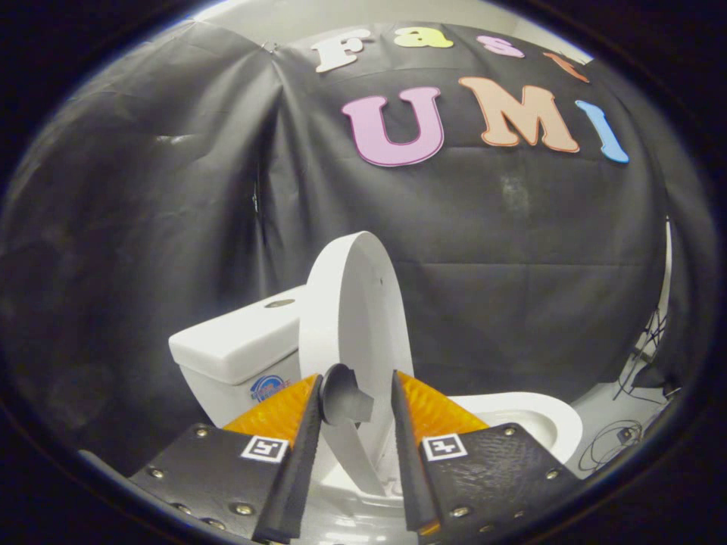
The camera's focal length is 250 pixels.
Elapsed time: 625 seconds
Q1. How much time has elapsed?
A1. 625 seconds

Q2. Roughly how far is the black cloth wall at pixel column 175, row 189 from pixel column 473, row 237 in the actual scene? Roughly is fine.
A2. 82 centimeters

Q3. Along the viewing direction, how far away is pixel column 550, row 157? Roughly is fine.
A3. 52 centimeters

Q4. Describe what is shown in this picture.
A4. A wide-angle view shows a two-fingered gripper in front of a white toilet, with a black cloth backdrop behind it decorated with colorful letters.

Q5. Is it more than 40 centimeters from the camera to the tank at pixel column 235, row 344?
A5. No

Q6. What is the distance between the camera and the black cloth wall at pixel column 175, row 189? Roughly is fine.
A6. 46 centimeters

